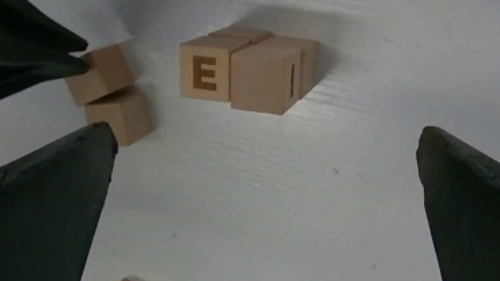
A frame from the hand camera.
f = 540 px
Hit the tan cube at (122, 110) from its left side, as seen in the image: would it move toward the picture's middle? Yes
Suppose the image is mirrored across its horizontal midline. Is the tan cube at (122, 110) then right or left of centre? Left
